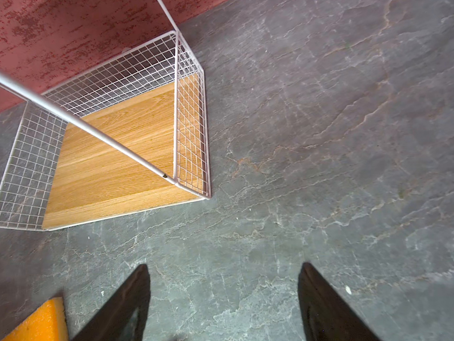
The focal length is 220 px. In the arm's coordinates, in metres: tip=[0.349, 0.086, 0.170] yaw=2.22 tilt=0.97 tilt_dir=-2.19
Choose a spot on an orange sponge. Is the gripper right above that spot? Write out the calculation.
Orange sponge: at (40, 336)
Spot straight below the gripper: (280, 268)
Offset right in the image: about -0.308 m
Offset up in the image: about -0.074 m
Image right, in the arm's axes = (cos(yaw), sin(yaw)) = (cos(2.22), sin(2.22)) = (-0.605, 0.797)
Image up, in the arm's axes = (-sin(yaw), cos(yaw)) = (-0.797, -0.605)
Move = offset right * image right + offset up * image up = -0.308 * (-0.605, 0.797) + (-0.074) * (-0.797, -0.605) = (0.245, -0.201) m
Goal = tip + move = (0.349, 0.086) + (0.245, -0.201) = (0.594, -0.115) m
Length of the move = sqrt(0.245^2 + (-0.201)^2) = 0.317 m
Lined up (within 0.02 m)? 0.317 >= 0.02, so no
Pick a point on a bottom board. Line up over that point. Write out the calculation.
Bottom board: at (103, 185)
Spot straight below the gripper: (280, 268)
Offset right in the image: about -0.251 m
Offset up in the image: about 0.108 m
Image right, in the arm's axes = (cos(yaw), sin(yaw)) = (cos(2.22), sin(2.22)) = (-0.605, 0.797)
Image up, in the arm's axes = (-sin(yaw), cos(yaw)) = (-0.797, -0.605)
Move = offset right * image right + offset up * image up = -0.251 * (-0.605, 0.797) + 0.108 * (-0.797, -0.605) = (0.066, -0.265) m
Goal = tip + move = (0.349, 0.086) + (0.066, -0.265) = (0.415, -0.179) m
Length of the move = sqrt(0.066^2 + (-0.265)^2) = 0.273 m
Lined up before the move (within 0.02 m)? 0.273 >= 0.02, so no
